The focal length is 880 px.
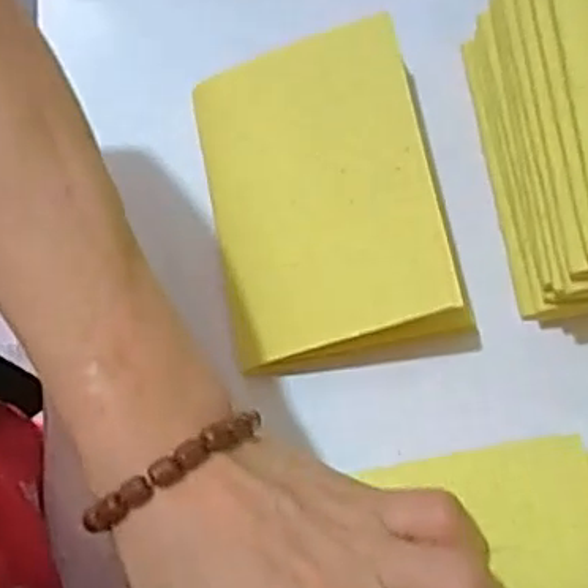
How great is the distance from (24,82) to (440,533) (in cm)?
18.6

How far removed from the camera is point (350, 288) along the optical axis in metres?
0.406

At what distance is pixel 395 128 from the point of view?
0.420 meters

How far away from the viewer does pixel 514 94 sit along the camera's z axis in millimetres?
420

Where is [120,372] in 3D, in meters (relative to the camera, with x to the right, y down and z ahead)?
(-0.052, 0.024, 0.268)

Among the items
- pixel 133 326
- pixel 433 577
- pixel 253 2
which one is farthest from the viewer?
pixel 253 2

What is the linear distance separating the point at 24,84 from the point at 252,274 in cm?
17.2

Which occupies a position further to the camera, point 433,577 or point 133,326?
point 133,326

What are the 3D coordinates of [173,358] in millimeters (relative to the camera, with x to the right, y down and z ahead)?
(-37, 20, 275)

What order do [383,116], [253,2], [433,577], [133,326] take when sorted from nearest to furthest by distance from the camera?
[433,577], [133,326], [383,116], [253,2]

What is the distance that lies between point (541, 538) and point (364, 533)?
63 mm

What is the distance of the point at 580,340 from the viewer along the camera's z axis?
0.439 metres

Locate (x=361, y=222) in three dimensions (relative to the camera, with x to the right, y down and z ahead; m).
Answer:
(0.032, -0.034, 0.417)

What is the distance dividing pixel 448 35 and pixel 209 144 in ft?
0.548

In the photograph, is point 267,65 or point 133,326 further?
point 267,65

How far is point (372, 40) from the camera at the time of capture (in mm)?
434

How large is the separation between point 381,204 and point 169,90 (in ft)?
0.499

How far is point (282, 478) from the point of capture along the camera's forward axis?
10.64 inches

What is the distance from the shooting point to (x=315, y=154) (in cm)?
43.4

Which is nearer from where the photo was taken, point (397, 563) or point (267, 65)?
point (397, 563)

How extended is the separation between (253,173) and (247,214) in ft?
0.070

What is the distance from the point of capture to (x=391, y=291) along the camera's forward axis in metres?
0.398

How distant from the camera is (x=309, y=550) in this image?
25.2cm
